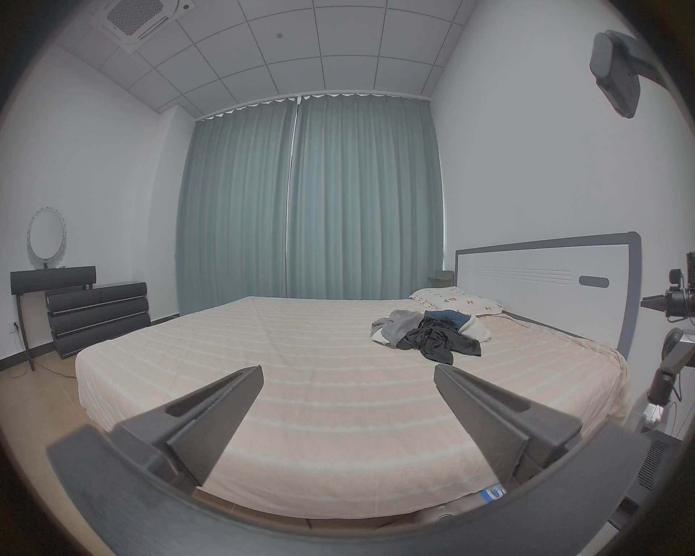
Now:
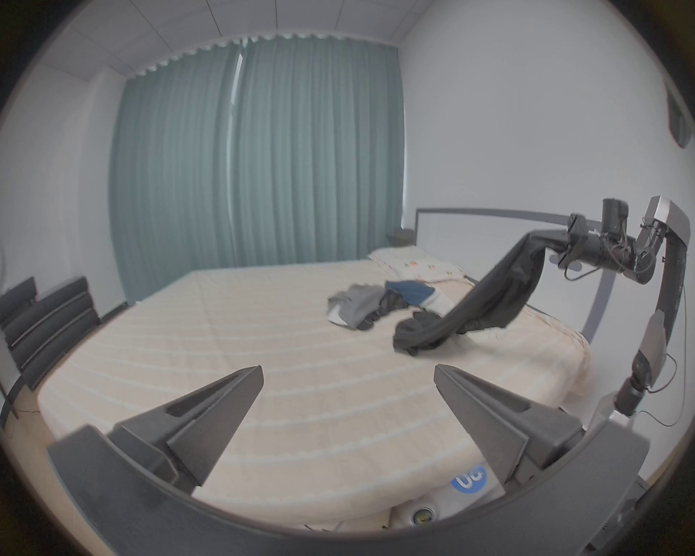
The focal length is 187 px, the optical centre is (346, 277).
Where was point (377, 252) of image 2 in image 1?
[419, 292]
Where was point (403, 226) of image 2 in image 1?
[444, 268]
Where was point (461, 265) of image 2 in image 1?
[500, 300]
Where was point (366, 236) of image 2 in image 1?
[408, 278]
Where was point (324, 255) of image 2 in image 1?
[369, 294]
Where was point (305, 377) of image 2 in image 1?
[349, 376]
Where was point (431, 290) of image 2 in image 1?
[467, 317]
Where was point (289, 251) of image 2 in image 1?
[337, 288]
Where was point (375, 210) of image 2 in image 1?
[417, 254]
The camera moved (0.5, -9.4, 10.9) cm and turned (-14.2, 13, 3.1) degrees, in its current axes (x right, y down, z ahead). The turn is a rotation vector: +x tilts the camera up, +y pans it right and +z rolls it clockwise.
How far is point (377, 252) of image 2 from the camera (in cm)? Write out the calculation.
In image 1: (419, 292)
Lens distortion: small
Without the rotation = (419, 292) rotated by (14.2, -13, -3.1) degrees = (373, 243)
Parallax in y = 243 - 252 = -9 px, too small to triangulate
Estimated depth: about 152.2 cm
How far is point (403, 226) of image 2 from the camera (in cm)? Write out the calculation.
In image 1: (444, 268)
Lens distortion: too large to triangulate
Estimated depth: about 188.8 cm
